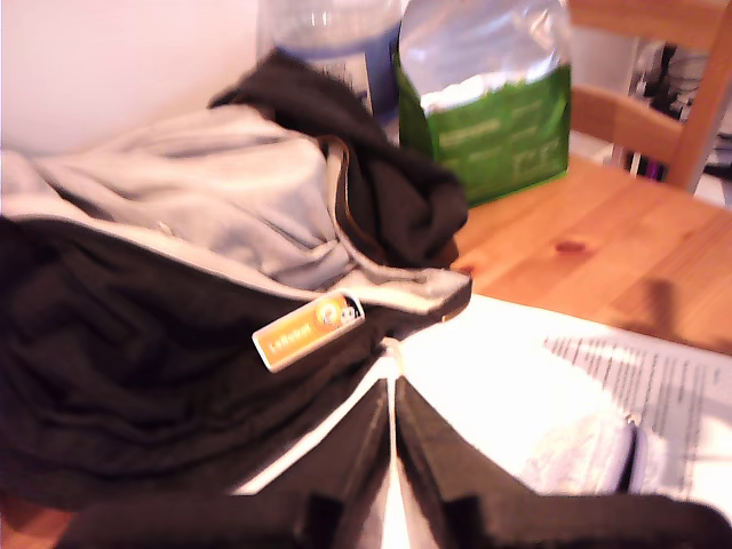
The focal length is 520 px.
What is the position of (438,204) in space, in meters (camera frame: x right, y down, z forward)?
(0.063, -0.074, 0.501)

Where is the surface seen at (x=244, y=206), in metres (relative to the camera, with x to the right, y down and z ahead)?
(-0.109, -0.063, 0.437)

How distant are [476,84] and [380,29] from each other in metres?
0.125

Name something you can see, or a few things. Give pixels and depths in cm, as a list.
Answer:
- orange label (308, 331): 46.1 cm

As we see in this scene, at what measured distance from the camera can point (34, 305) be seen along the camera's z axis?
0.366m

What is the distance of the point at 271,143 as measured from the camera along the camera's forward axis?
0.509 metres

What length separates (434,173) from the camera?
1.684 ft

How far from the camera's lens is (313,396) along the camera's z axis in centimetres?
40.1

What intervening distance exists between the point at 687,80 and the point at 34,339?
53.15 inches

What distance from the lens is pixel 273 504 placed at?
2.27 inches

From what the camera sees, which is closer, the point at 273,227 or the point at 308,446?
the point at 308,446

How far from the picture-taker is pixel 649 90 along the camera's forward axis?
120.6 centimetres

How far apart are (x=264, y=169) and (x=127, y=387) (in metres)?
0.217

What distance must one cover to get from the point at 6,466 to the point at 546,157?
22.53 inches

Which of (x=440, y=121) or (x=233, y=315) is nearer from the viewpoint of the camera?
(x=233, y=315)

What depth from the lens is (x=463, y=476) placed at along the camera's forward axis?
3.29 inches

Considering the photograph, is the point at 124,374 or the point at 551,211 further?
the point at 551,211

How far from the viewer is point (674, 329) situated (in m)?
0.430
